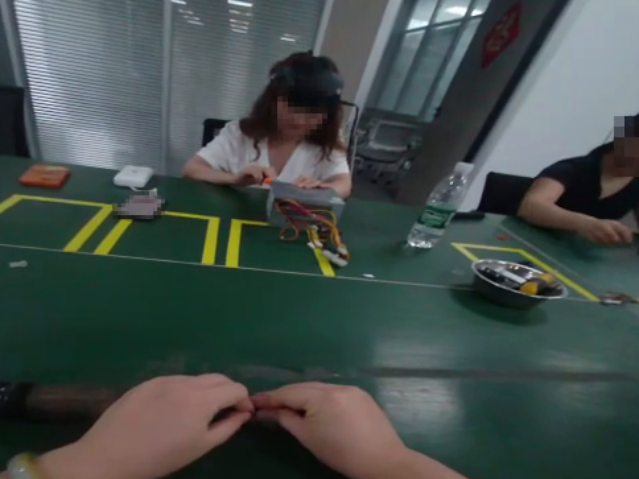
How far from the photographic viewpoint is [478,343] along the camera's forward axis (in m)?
0.597

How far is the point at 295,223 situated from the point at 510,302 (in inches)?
17.39

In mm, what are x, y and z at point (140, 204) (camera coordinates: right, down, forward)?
(-379, -95, 861)

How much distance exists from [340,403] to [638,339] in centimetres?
65.6

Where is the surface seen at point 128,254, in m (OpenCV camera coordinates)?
(-0.313, 0.032, 0.642)

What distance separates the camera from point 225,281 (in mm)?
624

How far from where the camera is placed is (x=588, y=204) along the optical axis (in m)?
1.570

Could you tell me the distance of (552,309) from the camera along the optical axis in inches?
30.54

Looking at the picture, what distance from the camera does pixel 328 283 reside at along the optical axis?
2.266 ft

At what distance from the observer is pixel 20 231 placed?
2.104 feet

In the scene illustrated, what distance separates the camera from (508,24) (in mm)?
2953

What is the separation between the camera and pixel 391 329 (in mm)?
589

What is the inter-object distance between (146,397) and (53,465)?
7.8 centimetres

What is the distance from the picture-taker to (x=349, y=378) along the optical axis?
1.458 ft

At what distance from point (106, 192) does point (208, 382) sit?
786 mm

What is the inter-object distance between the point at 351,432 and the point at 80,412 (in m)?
0.216

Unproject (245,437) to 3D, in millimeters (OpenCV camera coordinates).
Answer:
(-61, 219, 299)
